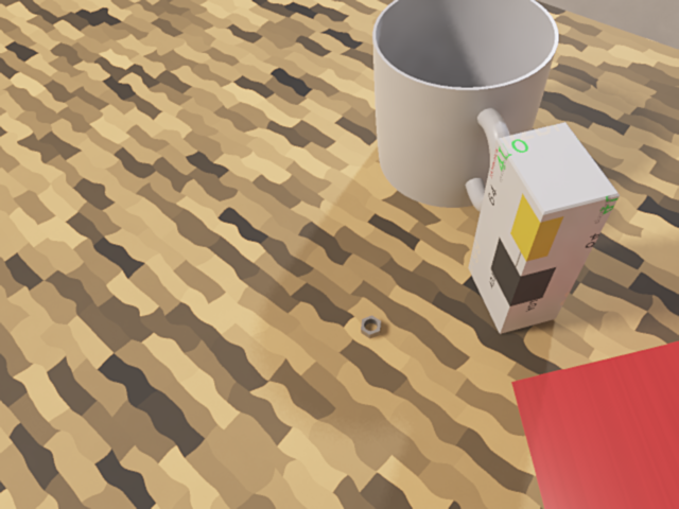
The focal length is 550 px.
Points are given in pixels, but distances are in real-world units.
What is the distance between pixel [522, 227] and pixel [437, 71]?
16.9 cm

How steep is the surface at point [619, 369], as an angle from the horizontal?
24 deg

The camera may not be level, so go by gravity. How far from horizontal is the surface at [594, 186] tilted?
0 deg

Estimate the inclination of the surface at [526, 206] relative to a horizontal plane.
90 deg

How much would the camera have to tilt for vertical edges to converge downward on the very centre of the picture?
35 deg

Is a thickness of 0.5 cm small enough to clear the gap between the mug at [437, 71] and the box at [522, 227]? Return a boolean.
True

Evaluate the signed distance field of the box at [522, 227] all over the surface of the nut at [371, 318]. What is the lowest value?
5.5 cm

